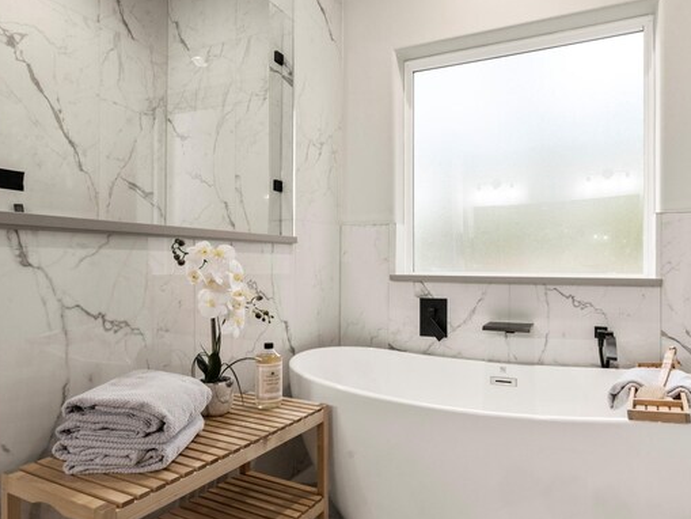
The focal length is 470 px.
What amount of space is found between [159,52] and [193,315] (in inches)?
34.9

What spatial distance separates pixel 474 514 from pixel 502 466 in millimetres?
189

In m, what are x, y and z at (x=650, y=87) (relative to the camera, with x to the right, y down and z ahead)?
(1.32, -0.74, 1.96)

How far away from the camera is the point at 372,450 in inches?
62.1

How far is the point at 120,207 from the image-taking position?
1461 millimetres

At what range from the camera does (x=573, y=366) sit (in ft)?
6.54

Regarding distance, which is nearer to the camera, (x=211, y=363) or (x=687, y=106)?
(x=211, y=363)

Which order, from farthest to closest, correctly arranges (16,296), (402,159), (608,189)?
1. (402,159)
2. (608,189)
3. (16,296)

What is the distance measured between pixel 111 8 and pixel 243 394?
1343mm

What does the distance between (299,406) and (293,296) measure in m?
0.68

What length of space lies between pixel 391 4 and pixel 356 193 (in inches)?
38.7

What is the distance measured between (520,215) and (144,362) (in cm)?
172

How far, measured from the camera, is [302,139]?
2.27 metres

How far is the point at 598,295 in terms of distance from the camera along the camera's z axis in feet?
6.46

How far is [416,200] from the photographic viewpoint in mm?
2523

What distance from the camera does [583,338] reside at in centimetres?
199

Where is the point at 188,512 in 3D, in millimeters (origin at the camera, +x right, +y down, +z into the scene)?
(-467, 756, 1471)

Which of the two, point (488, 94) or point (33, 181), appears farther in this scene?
point (488, 94)

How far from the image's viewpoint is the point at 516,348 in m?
2.12

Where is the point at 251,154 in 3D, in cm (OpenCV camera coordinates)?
(-39, -44, 202)

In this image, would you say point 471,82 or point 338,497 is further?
point 471,82

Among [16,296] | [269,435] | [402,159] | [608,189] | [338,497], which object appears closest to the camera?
[16,296]

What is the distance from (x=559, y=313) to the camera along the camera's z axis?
2034mm
